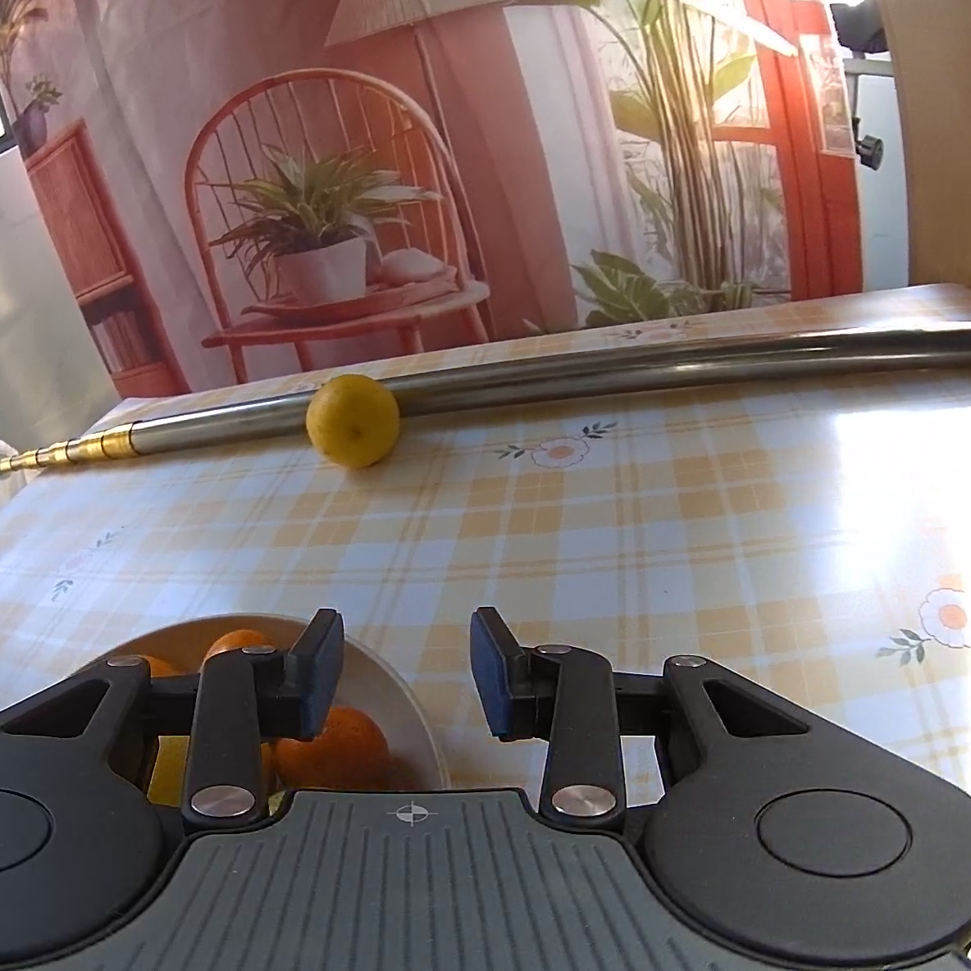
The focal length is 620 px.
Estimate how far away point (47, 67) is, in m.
0.708
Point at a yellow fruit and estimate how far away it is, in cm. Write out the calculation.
Pixel: (353, 417)
Endpoints: (352, 374), (352, 467)
Span in pixels = 467 - 374 = 93 px
Actual span ~ 5.5 cm
Depth = focal length * actual span / span in pixels = 620 * 5.5 / 93 = 36.7 cm
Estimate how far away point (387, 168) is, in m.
0.704
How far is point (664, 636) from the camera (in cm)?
20.4
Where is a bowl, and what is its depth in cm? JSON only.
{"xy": [371, 687], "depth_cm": 19.7}
